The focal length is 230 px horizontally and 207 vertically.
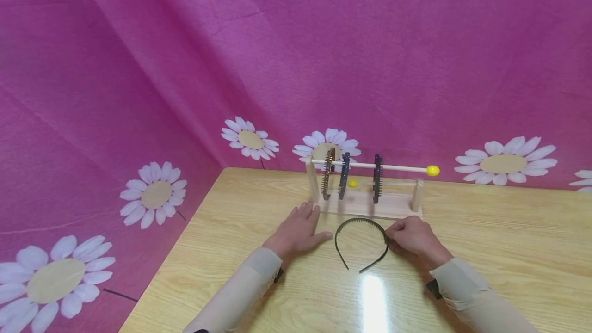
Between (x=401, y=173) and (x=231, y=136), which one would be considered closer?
(x=401, y=173)

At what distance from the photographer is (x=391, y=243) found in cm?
52.3

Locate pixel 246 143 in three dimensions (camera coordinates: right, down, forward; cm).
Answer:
(-13.7, -7.9, 70.0)

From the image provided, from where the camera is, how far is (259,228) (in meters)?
0.641

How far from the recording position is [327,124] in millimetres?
566

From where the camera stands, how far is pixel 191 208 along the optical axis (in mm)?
702

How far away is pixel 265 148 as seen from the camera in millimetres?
692

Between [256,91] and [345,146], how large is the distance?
273 millimetres

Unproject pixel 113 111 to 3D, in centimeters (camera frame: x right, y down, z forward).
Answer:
(-34.0, -11.7, 44.1)

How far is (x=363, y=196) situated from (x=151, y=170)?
53.2 cm

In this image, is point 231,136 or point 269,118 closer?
point 269,118

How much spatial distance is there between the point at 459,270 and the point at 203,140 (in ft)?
2.246

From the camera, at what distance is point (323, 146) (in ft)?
2.045

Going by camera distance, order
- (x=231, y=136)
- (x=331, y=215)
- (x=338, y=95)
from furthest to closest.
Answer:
(x=231, y=136) → (x=331, y=215) → (x=338, y=95)

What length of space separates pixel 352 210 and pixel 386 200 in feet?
0.306

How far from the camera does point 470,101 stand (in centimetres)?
41.8

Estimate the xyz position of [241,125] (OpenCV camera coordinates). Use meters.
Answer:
(-0.140, -0.128, 0.640)

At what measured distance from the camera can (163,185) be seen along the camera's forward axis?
1.897 ft

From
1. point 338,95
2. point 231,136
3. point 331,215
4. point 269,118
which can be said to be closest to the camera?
point 338,95

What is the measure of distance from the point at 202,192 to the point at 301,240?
40.3 cm

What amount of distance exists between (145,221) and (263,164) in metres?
0.373

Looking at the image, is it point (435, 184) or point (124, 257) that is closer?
point (124, 257)

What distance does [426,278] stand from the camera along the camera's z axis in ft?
1.545
